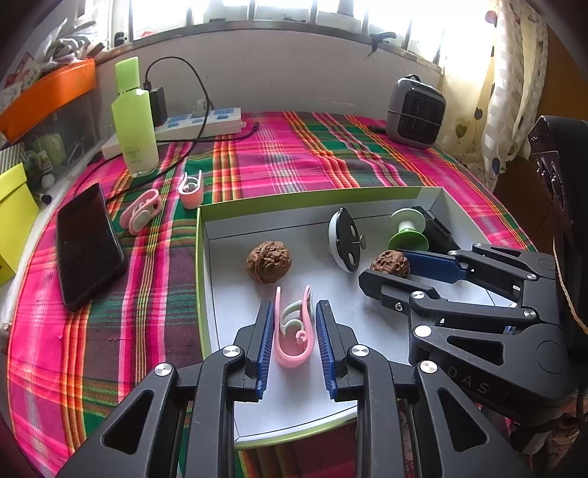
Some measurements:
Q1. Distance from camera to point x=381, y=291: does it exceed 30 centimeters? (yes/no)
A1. No.

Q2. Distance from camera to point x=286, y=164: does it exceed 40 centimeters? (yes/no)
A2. No.

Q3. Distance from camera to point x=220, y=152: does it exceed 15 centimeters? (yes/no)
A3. Yes.

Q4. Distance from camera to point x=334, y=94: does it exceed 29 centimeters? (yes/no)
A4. Yes.

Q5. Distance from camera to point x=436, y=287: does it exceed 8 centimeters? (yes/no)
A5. Yes.

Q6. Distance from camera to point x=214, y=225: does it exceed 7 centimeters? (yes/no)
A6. Yes.

